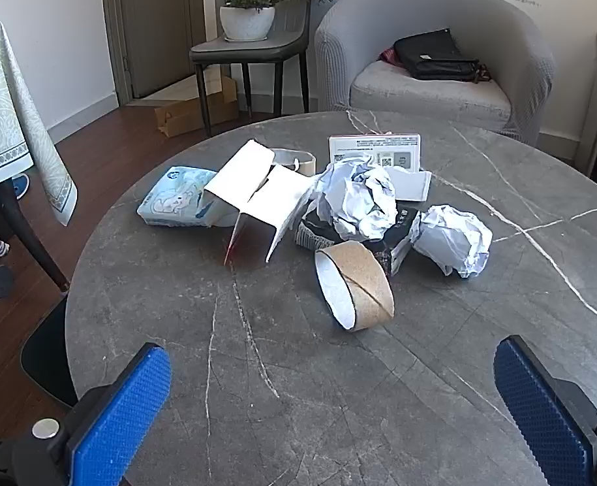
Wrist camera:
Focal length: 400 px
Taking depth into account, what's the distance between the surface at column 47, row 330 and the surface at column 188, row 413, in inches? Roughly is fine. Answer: About 20 in.
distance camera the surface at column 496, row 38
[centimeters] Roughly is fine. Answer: About 110 cm.
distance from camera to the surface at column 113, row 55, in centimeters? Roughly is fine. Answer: About 210 cm.
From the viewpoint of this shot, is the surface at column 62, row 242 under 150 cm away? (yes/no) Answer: Yes.
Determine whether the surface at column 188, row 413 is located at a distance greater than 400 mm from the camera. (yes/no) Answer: No.
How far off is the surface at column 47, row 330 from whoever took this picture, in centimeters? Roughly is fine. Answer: About 54 cm.
